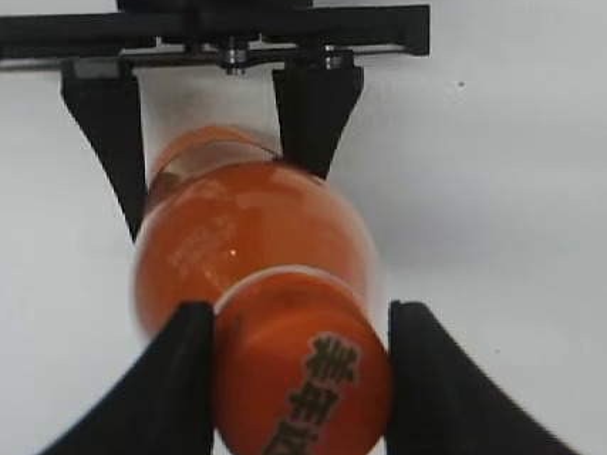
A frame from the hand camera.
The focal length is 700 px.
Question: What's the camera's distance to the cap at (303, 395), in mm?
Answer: It's about 106 millimeters away.

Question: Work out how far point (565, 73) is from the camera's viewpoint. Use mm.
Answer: Its depth is about 369 millimeters.

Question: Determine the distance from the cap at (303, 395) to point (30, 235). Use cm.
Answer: It's about 25.4 centimeters.

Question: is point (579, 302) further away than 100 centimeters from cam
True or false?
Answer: false

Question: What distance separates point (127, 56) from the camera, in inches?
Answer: I'd estimate 9.2 inches.

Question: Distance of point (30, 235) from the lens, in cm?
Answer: Point (30, 235) sits about 32.5 centimeters away.

